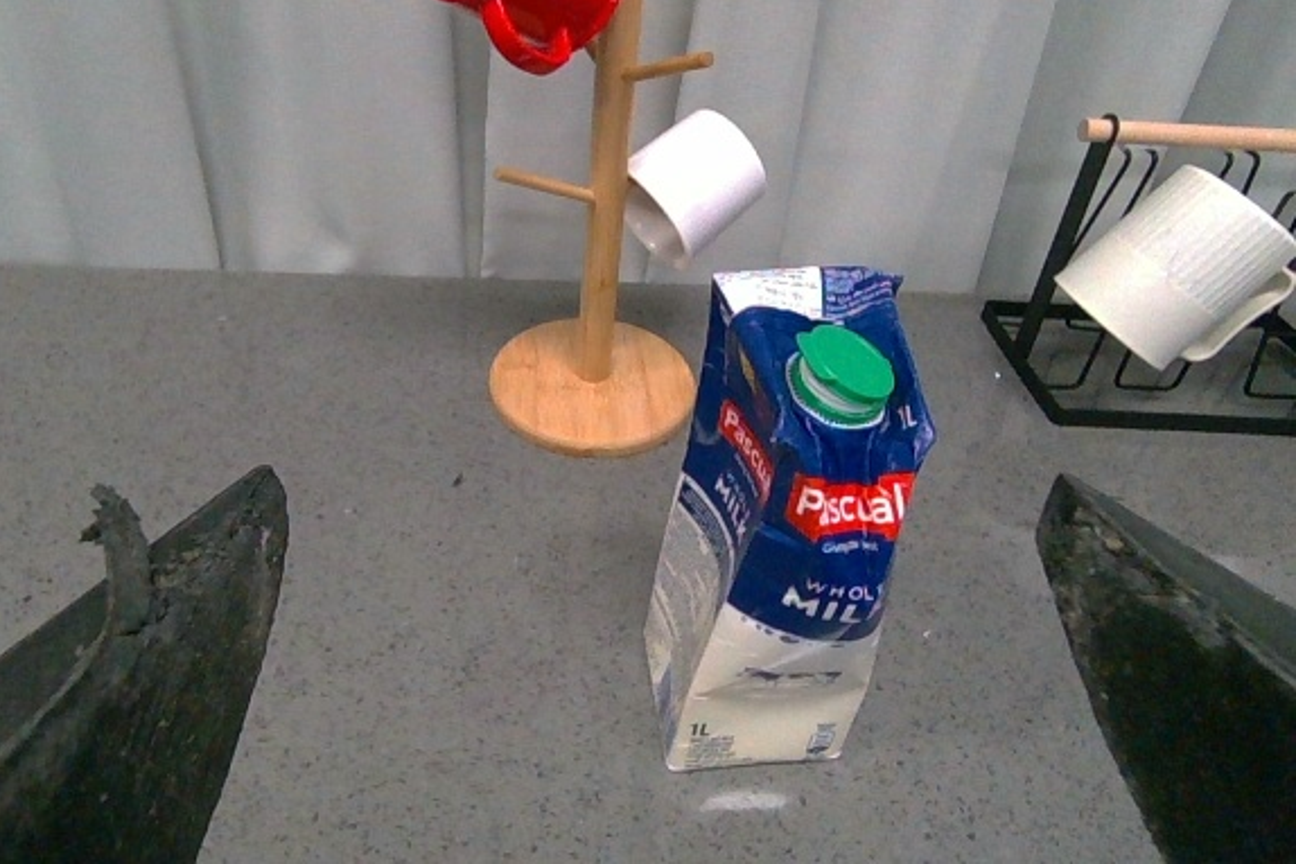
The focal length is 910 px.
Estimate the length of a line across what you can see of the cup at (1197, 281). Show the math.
Actual size ≈ 10.0 cm
Opposite edges: (1129, 214), (1243, 327)
Size in the image = √((1243 − 1129)² + (327 − 214)²) = 161 px
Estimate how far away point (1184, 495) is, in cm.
53.1
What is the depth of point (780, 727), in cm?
35.4
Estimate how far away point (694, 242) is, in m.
0.502
